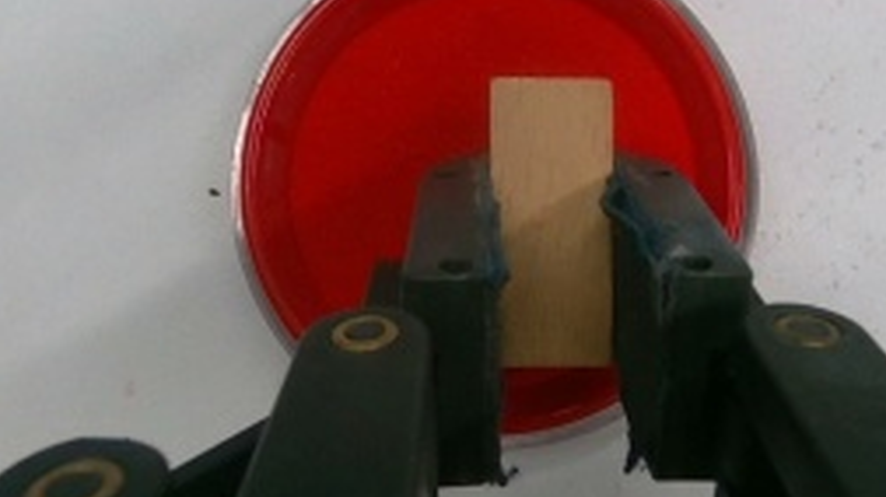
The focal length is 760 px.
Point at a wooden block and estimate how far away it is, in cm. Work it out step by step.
Position in the image: (551, 113)
Edges: (551, 78), (551, 365)
Apparent size = 365 - 78 = 287 px
Physical size ≈ 3.7 cm
Depth = focal length · physical size / apparent size = 760 · 3.7 / 287 = 9.8 cm
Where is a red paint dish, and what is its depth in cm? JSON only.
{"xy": [478, 5], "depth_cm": 11.5}
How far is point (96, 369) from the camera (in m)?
0.127
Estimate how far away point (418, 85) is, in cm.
11.5
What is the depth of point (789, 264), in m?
0.126
